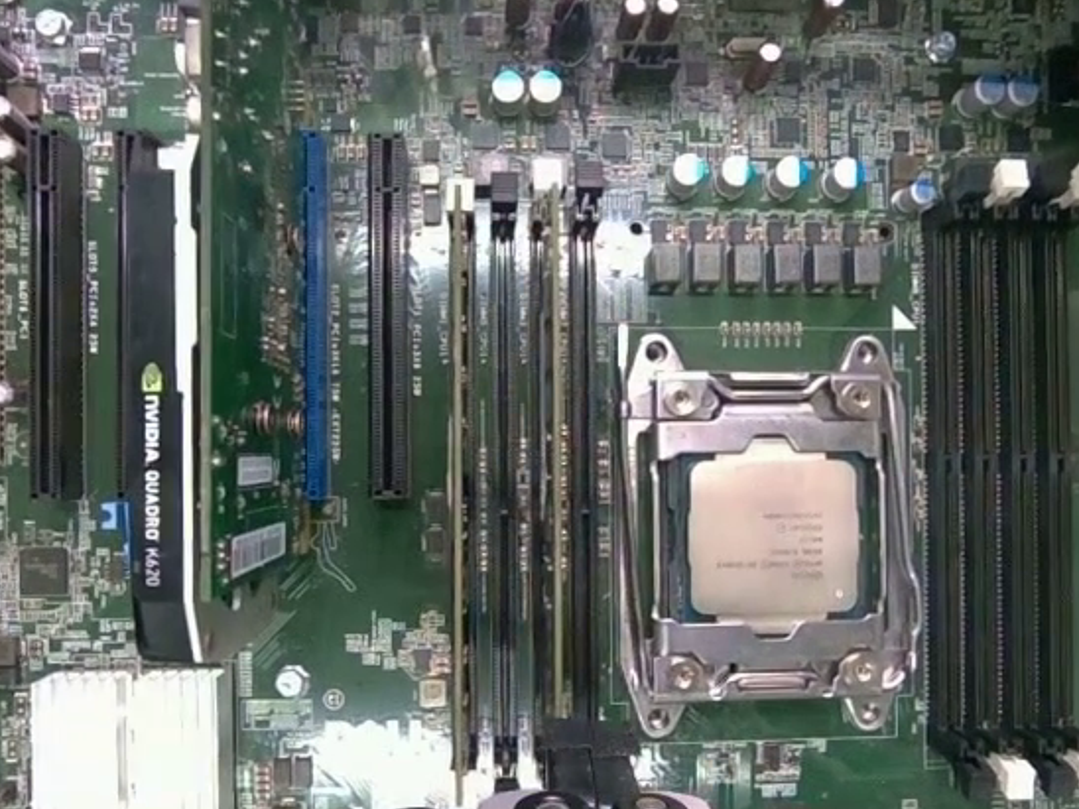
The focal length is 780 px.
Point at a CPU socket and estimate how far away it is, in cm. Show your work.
Pixel: (770, 534)
Edge pixels: (616, 533), (908, 524)
Apparent size = √((908 − 616)² + (533 − 524)²) = 292 px
Physical size ≈ 7.6 cm
Distance = focal length × physical size ÷ apparent size = 780 × 7.6 ÷ 292 = 20.3 cm
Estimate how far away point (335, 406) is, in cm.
19.7
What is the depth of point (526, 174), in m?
0.20
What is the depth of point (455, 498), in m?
0.20
